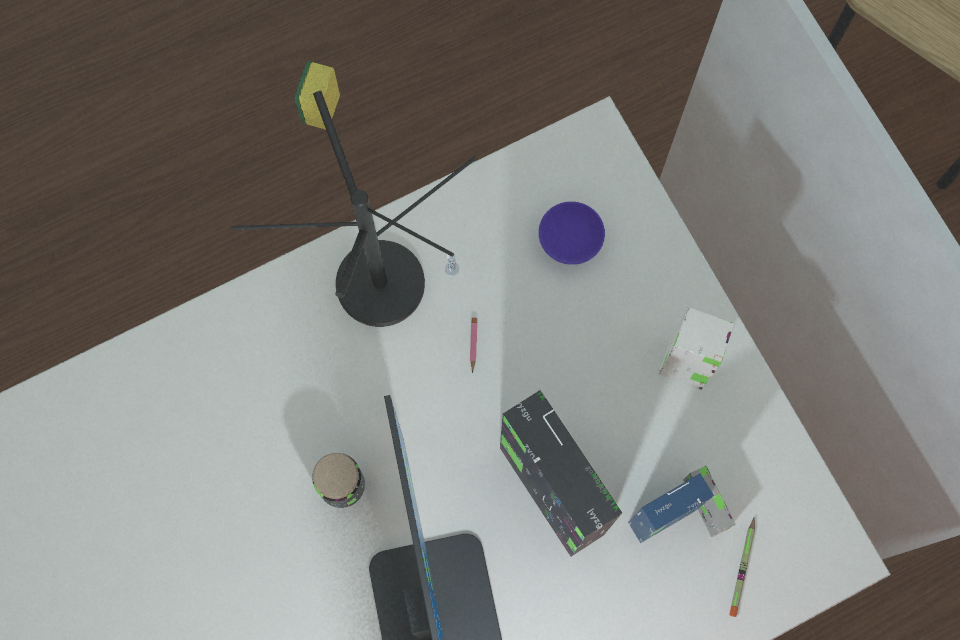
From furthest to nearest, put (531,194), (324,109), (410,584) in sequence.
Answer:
(531,194) > (410,584) > (324,109)

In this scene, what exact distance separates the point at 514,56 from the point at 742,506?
5.042 feet

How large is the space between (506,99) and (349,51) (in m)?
0.390

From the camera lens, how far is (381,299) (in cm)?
213.2

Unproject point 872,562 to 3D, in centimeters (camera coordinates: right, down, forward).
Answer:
(57.8, 35.7, 204.4)

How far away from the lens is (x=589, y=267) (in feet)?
7.087

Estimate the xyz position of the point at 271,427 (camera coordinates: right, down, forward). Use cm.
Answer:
(-31.5, 16.2, 209.6)

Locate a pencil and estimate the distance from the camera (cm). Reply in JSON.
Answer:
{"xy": [473, 342], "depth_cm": 212.0}

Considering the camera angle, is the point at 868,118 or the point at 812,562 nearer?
the point at 868,118

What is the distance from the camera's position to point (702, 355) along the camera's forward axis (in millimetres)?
1936

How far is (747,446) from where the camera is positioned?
6.852 ft

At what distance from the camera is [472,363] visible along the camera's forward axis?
2.113 m

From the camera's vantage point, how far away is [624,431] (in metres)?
2.094

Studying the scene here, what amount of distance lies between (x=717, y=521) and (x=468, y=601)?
37.8 cm

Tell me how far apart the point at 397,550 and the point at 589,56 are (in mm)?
1609

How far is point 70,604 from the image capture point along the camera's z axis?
2028 millimetres

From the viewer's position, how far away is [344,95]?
3.247 metres
